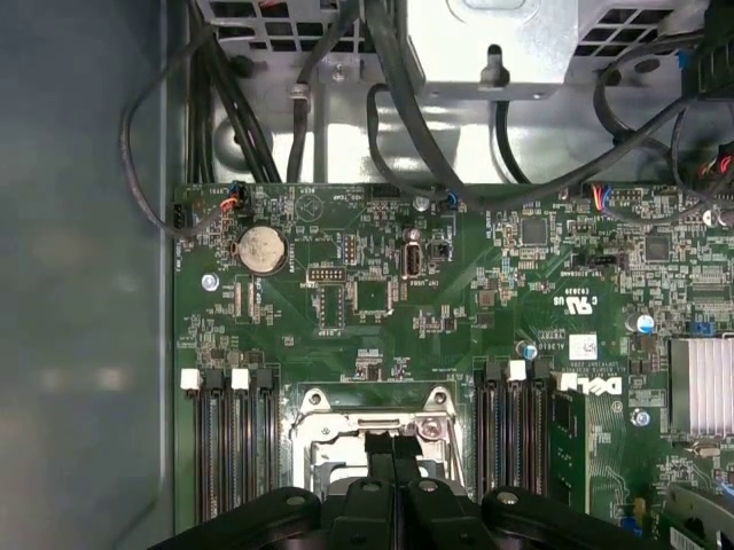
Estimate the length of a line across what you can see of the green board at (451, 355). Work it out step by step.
Physical size ≈ 22.9 cm
Edges: (174, 340), (668, 368)
Apparent size = √((668 − 174)² + (368 − 340)²) = 495 px
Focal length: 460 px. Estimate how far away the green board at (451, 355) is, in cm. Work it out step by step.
Distance from the camera = focal length × physical size / apparent size = 460 × 22.9 / 495 = 21.3 cm
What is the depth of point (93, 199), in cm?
14.6
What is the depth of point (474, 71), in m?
0.126
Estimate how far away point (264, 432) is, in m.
0.203
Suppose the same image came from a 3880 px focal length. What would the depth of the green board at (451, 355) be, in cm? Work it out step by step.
Distance from the camera = focal length × physical size / apparent size = 3880 × 22.9 / 495 = 179.5 cm
